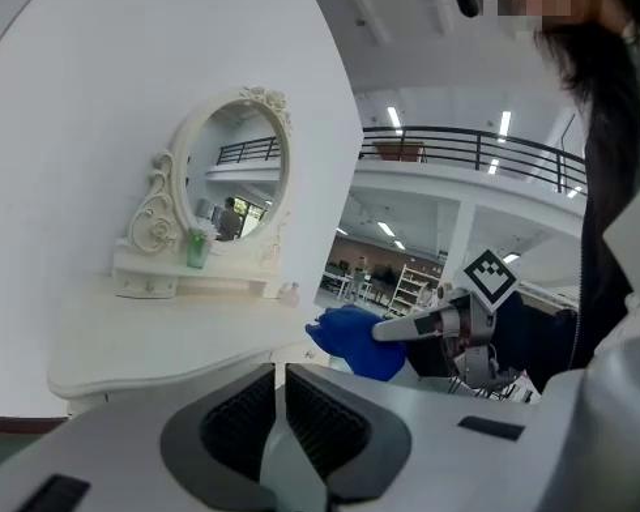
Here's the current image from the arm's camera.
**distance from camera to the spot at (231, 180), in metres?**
0.689 metres

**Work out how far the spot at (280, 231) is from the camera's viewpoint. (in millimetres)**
930 millimetres

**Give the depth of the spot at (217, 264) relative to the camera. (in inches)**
27.3 inches

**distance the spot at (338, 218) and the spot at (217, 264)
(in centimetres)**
97.7 centimetres

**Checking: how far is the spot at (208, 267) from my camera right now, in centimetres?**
63.5 centimetres

